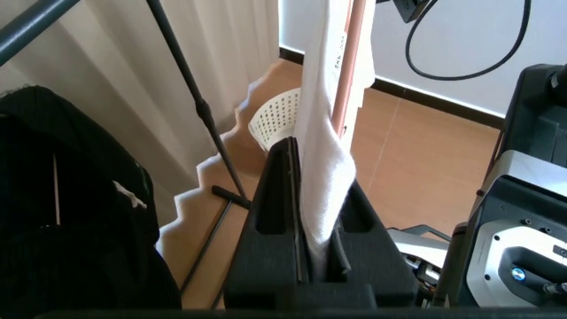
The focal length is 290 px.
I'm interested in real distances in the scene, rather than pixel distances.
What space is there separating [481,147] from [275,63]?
125.0 centimetres

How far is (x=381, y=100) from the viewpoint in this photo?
5.456ft

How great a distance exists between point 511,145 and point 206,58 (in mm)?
976

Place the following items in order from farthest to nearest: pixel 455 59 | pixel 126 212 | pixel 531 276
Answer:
pixel 455 59 > pixel 126 212 > pixel 531 276

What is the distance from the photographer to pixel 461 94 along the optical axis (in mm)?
1447

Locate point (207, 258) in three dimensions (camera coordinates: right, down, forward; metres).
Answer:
(-0.327, 0.451, 1.307)

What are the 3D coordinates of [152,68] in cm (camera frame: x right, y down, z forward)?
(-35.7, -25.6, 80.9)

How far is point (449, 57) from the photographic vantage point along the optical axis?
1317 mm

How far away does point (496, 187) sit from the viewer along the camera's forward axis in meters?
0.45

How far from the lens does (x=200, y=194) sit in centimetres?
145.3

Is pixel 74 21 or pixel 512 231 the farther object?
pixel 74 21

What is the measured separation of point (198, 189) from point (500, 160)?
1279 millimetres

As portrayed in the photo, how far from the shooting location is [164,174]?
1.12m

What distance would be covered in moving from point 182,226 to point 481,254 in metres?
1.25

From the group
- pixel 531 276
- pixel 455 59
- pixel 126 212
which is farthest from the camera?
pixel 455 59

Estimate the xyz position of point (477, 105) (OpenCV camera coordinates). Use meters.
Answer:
(1.018, -0.278, 1.461)

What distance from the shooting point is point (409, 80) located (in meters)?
1.54

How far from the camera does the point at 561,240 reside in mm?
406

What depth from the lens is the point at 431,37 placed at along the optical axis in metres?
1.29

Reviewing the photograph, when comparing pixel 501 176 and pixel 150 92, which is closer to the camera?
pixel 501 176

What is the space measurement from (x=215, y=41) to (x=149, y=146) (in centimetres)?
47.5

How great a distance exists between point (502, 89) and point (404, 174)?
0.59 metres

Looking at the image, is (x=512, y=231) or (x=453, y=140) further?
(x=453, y=140)
